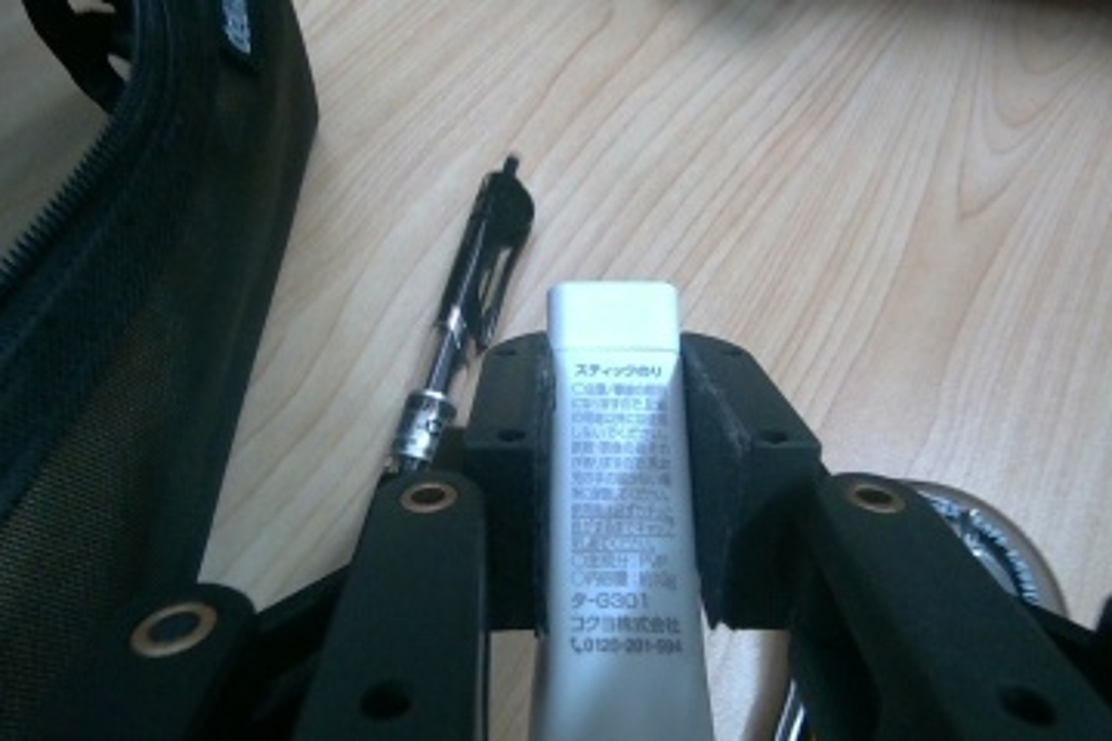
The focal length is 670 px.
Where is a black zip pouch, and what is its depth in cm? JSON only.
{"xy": [69, 406], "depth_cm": 8.1}
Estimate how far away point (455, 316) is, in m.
0.156
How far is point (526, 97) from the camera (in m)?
0.204
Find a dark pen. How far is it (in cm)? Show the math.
Position in the image: (498, 230)
Edge pixels: (438, 312), (494, 332)
Size in the image = √((494 − 438)² + (332 − 312)²) = 59 px
Actual size ≈ 1.4 cm
Distance = focal length × actual size ÷ size in the image = 670 × 1.4 ÷ 59 = 15.9 cm
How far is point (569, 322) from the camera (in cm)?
10.7
